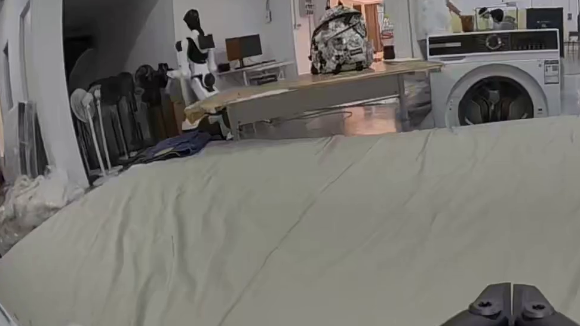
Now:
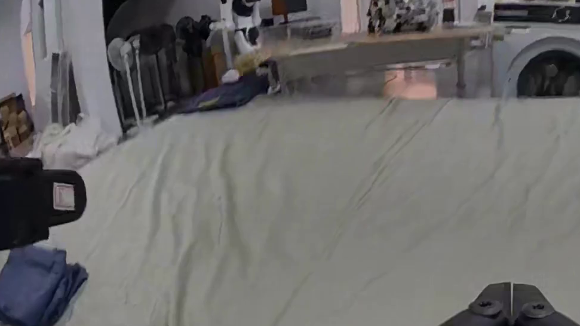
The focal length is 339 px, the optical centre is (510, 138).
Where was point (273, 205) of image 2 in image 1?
[217, 240]
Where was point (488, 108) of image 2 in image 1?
[419, 139]
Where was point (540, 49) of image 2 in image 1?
[477, 77]
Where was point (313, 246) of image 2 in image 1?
[247, 273]
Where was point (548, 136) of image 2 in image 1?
[468, 161]
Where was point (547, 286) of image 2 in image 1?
[438, 296]
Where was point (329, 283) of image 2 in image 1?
[257, 302]
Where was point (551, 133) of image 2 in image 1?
[471, 157]
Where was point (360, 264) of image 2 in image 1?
[283, 285]
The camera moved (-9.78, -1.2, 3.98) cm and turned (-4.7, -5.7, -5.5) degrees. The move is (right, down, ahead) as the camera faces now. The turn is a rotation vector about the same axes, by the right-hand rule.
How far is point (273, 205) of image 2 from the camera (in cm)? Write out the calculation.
Match in image 1: (217, 240)
Lens distortion: too large to triangulate
Depth by eye ≈ 42.7 cm
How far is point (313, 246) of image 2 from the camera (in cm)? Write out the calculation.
Match in image 1: (247, 273)
Lens distortion: too large to triangulate
Depth by eye ≈ 36.0 cm
